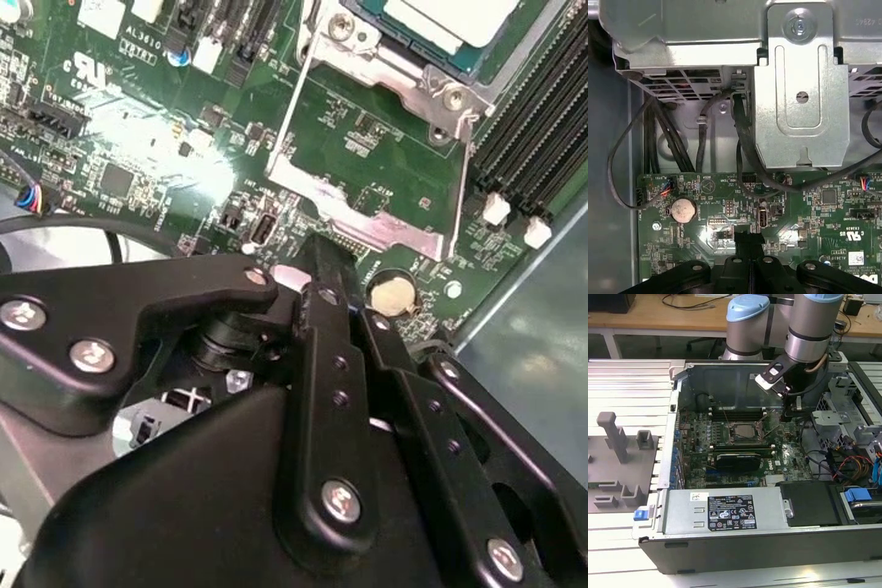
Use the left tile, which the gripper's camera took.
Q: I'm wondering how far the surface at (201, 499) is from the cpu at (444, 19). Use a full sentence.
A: A string stretched from the cpu at (444, 19) to the surface at (201, 499) would measure 16.0 cm.
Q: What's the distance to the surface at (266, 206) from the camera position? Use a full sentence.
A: The range from the camera to the surface at (266, 206) is 19.7 cm.
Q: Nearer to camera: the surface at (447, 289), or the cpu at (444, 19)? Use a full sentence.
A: Comparing the surface at (447, 289) with the cpu at (444, 19), the nearer to the camera is the cpu at (444, 19).
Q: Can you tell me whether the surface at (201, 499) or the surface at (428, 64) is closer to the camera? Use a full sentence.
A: Of the surface at (201, 499) and the surface at (428, 64), the shallower in depth is the surface at (201, 499).
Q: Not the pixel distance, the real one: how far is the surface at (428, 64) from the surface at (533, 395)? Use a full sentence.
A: The distance of the surface at (428, 64) from the surface at (533, 395) is about 12.4 cm.
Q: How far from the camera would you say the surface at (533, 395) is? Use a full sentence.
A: The estimated depth of the surface at (533, 395) from the camera is 17.8 cm.
